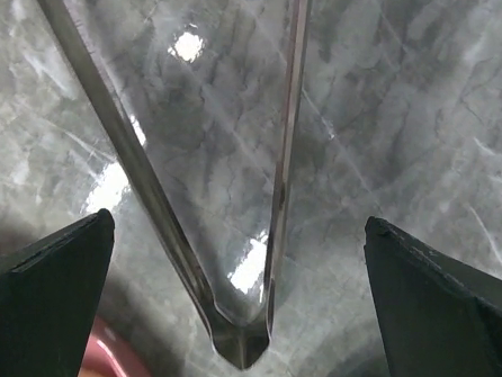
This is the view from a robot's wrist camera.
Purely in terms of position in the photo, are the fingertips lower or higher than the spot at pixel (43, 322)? Higher
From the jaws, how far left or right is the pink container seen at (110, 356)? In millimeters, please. Left: 47 mm
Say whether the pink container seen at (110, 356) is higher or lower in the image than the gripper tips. Lower
